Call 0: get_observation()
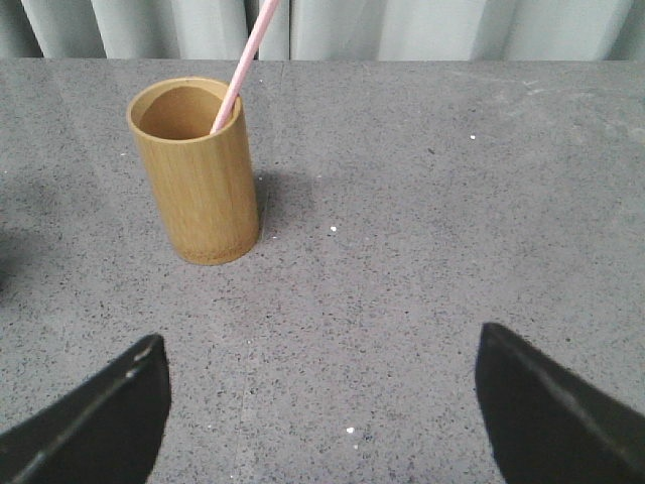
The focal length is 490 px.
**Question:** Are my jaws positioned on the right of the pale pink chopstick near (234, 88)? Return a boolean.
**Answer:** True

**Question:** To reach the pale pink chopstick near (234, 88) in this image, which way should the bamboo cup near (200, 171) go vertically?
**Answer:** up

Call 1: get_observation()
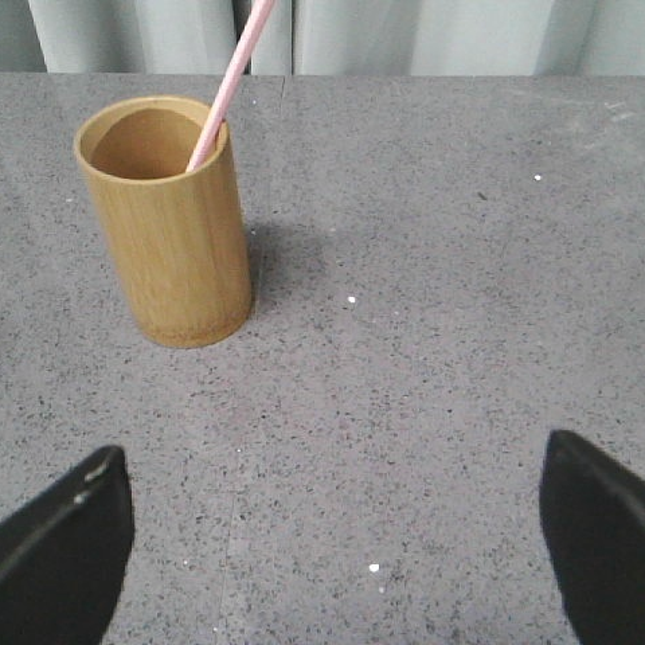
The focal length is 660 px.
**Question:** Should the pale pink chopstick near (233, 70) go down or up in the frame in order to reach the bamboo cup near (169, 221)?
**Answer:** down

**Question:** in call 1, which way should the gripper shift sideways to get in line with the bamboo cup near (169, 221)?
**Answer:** left

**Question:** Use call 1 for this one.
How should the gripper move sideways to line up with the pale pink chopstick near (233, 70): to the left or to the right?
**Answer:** left

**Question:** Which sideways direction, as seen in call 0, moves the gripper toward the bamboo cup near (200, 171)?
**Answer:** left

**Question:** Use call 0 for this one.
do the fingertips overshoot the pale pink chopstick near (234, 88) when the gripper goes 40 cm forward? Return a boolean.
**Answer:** True

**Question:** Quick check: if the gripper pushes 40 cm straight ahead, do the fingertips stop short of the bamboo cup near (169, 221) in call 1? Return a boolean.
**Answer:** False

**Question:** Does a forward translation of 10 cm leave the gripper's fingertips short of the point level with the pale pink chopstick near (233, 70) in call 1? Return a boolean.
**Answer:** True

